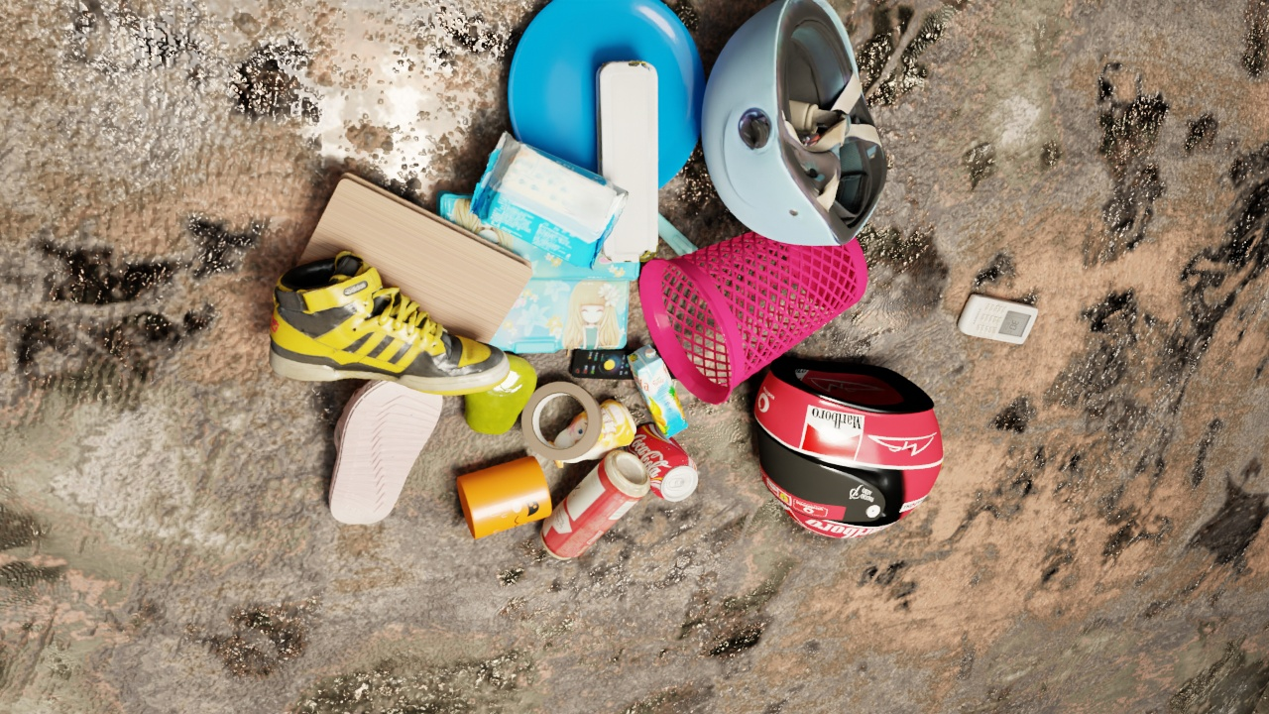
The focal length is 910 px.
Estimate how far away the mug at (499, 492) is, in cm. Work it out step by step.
Opposite edges: (462, 509), (547, 483)
Real size across the view ~ 11.0 cm
Size in pixels = sqrt((547 - 462)**2 + (509 - 483)**2) = 89 px
Depth = focal length * real size / size in pixels = 910 * 11.0 / 89 = 112.5 cm
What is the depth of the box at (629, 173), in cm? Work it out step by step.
Opposite edges: (630, 60), (629, 261)
Real size across the view ~ 21.3 cm
Size in pixels = sqrt((630 - 629)**2 + (261 - 60)**2) = 201 px
Depth = focal length * real size / size in pixels = 910 * 21.3 / 201 = 96.4 cm
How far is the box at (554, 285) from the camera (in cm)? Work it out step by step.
Opposite edges: (438, 196), (637, 277)
Real size across the view ~ 23.8 cm
Size in pixels = sqrt((637 - 438)**2 + (277 - 196)**2) = 215 px
Depth = focal length * real size / size in pixels = 910 * 23.8 / 215 = 100.7 cm
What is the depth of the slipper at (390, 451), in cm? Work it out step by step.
Opposite edges: (408, 387), (338, 520)
Real size across the view ~ 16.8 cm
Size in pixels = sqrt((408 - 338)**2 + (520 - 387)**2) = 150 px
Depth = focal length * real size / size in pixels = 910 * 16.8 / 150 = 101.9 cm
